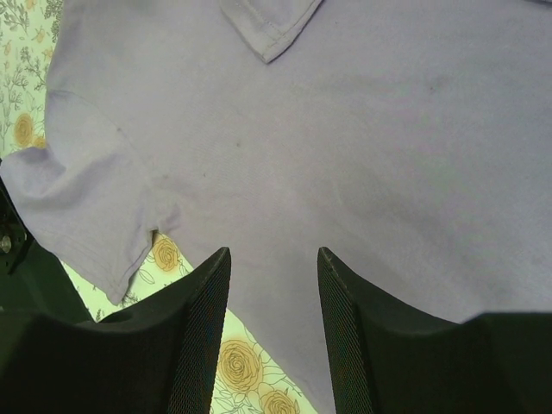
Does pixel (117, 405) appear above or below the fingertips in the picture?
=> Pixel (117, 405) appears below the fingertips in the picture.
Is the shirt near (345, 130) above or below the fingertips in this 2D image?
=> The shirt near (345, 130) appears above the fingertips in the 2D image.
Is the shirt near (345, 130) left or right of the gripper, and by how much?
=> Something like 0.044 m right.
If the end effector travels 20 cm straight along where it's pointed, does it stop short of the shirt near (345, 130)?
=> Nope.
